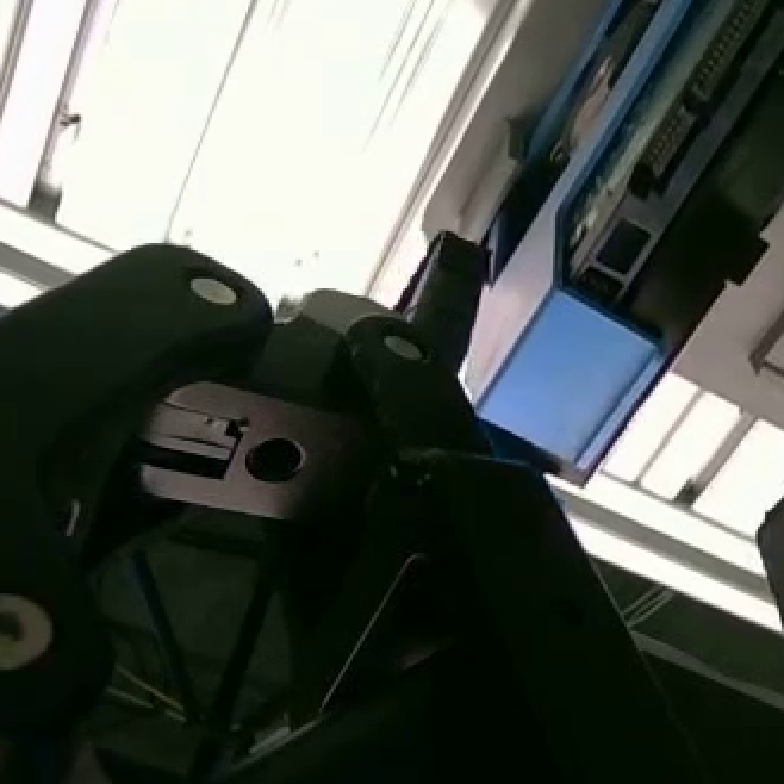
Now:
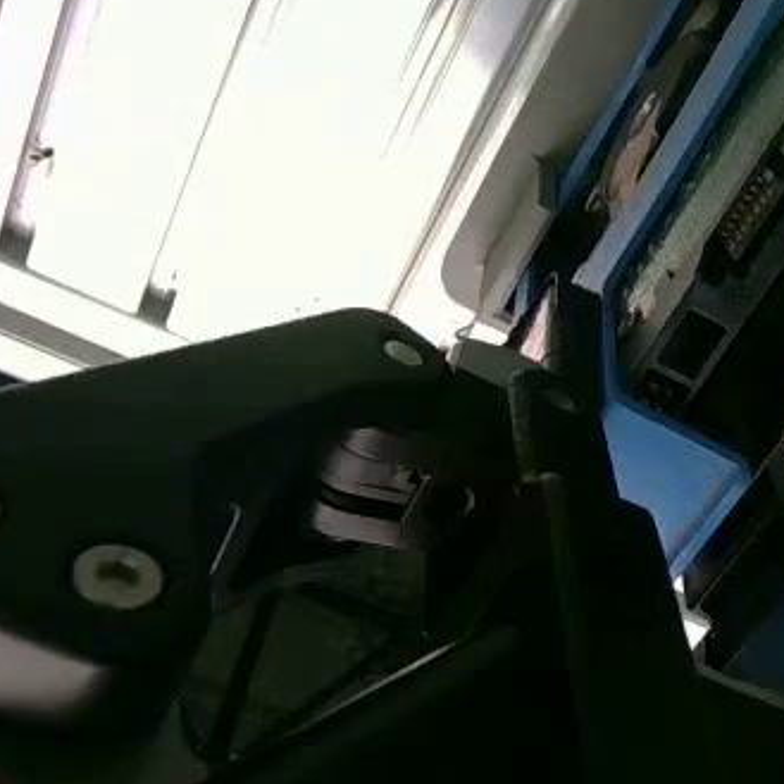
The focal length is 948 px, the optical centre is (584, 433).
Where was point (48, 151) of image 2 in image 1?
[76, 117]
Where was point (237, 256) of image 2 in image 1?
[242, 213]
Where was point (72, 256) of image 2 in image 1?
[98, 213]
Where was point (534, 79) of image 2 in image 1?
[506, 54]
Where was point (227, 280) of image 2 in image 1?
[233, 235]
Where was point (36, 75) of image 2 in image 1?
[66, 50]
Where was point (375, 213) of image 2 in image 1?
[365, 175]
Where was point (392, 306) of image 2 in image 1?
[381, 260]
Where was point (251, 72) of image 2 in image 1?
[255, 48]
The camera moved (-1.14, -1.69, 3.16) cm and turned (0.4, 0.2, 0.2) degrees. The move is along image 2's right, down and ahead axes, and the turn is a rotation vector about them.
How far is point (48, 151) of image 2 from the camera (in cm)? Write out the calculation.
In image 1: (76, 117)
Lens distortion: small
Without the rotation = (76, 117) rotated by (-0.4, -0.2, -0.2) degrees = (72, 126)
Disparity in y = 126 - 151 = -25 px
Pixels from centre = 126 - 433 = -307 px
Depth = (focal length * move down - pixels from centre * move ahead) / disparity = (948 * (-1.69) - (-307) * 3.16) / (-25) = (-1602.12 - (-970.12)) / (-25) = -632 / (-25) = 25.3 cm
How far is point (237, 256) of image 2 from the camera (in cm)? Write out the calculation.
In image 1: (242, 213)
Lens distortion: small
Without the rotation = (242, 213) rotated by (-0.4, -0.2, -0.2) degrees = (238, 221)
Disparity in y = 221 - 256 = -35 px
Pixels from centre = 221 - 433 = -212 px
Depth = (focal length * move down - pixels from centre * move ahead) / disparity = (948 * (-1.69) - (-212) * 3.16) / (-35) = (-1602.12 - (-669.92)) / (-35) = -932.2 / (-35) = 26.6 cm
